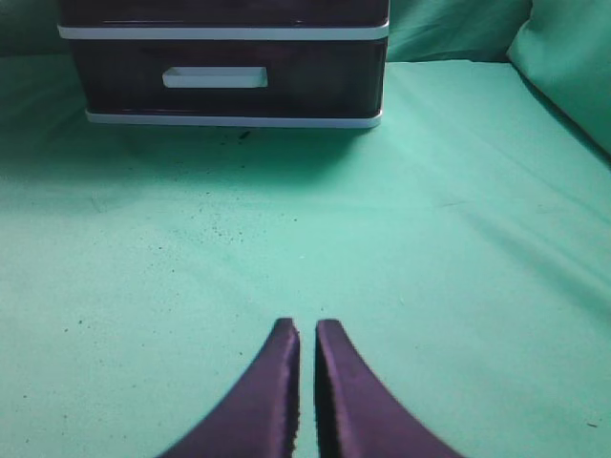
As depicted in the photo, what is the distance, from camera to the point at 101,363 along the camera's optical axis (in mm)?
278

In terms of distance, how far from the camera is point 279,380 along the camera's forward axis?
8.5 cm

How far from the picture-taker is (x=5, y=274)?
0.341 meters

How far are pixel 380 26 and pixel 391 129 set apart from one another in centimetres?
10.4

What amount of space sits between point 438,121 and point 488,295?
244 mm

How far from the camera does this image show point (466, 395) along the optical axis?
253 millimetres

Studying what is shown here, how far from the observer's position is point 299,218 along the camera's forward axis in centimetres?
37.9

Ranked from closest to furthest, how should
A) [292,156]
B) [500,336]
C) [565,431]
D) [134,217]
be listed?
[565,431] < [500,336] < [134,217] < [292,156]

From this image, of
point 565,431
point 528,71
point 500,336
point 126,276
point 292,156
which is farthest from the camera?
point 528,71

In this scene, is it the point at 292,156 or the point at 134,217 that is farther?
the point at 292,156

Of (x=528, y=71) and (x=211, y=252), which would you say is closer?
(x=211, y=252)

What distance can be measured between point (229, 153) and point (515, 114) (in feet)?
0.999

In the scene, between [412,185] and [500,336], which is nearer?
[500,336]

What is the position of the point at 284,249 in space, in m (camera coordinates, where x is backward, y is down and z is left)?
(-0.350, 0.028, 0.017)

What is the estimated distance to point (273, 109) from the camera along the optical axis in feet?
1.617

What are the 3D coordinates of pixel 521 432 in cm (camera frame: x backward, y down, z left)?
(-23.6, 11.1, -10.7)

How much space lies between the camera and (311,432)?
0.241 meters

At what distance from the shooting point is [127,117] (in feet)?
1.685

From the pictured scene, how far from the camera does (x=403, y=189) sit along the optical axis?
15.89 inches

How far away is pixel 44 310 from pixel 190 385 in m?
0.123

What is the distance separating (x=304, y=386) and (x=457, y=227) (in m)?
0.176

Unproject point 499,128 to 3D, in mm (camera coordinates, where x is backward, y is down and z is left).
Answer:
(-482, -86, -196)

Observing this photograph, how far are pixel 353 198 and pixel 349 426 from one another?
1.079 ft
